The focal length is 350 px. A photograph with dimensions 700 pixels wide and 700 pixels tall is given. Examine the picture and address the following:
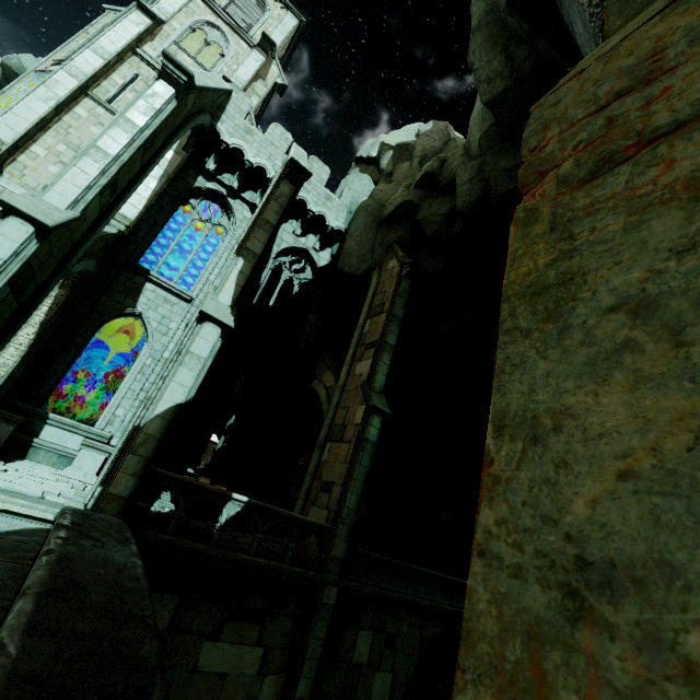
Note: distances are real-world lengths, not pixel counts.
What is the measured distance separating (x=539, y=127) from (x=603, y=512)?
4.45ft

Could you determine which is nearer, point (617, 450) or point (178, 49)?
point (617, 450)

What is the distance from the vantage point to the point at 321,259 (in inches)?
739

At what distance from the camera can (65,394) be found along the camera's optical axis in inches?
717

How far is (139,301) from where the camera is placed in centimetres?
1374

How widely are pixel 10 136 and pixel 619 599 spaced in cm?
1839

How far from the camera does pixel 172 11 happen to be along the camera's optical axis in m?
17.1

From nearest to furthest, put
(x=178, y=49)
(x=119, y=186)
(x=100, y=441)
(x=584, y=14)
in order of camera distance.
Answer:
(x=584, y=14)
(x=119, y=186)
(x=100, y=441)
(x=178, y=49)

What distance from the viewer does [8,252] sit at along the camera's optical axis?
277 inches

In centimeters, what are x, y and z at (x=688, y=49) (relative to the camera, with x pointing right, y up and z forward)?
(92, 82, 95)

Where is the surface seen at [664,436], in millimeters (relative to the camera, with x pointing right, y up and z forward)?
(533, -147, 593)

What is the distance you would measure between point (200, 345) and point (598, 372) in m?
9.12

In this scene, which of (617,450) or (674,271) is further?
(674,271)

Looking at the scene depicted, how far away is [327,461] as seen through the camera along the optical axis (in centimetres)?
1197

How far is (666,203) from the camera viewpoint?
2.59 feet

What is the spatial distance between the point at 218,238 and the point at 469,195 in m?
15.5

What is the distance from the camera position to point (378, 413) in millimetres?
11609

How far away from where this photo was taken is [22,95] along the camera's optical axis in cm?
1245

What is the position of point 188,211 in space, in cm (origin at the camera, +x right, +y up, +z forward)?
(-753, 645, 1633)

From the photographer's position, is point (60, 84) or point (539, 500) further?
point (60, 84)

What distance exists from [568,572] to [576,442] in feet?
0.77

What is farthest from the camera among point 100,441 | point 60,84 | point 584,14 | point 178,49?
point 178,49

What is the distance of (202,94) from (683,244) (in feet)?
52.2
